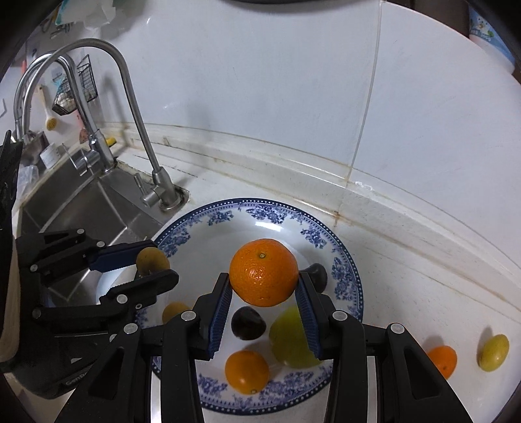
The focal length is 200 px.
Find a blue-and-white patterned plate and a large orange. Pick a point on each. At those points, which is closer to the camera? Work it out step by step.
Blue-and-white patterned plate: pixel (345, 260), depth ≈ 18.3 cm
Large orange: pixel (264, 272), depth ≈ 10.1 cm
Comparison: 10.1 < 18.3
Closer: large orange
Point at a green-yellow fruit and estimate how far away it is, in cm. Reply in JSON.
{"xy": [290, 342], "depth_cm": 11.3}
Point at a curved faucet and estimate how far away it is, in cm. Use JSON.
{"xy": [156, 182], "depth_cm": 23.8}
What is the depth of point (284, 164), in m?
0.23
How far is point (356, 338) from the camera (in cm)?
6.0
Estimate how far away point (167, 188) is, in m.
0.25
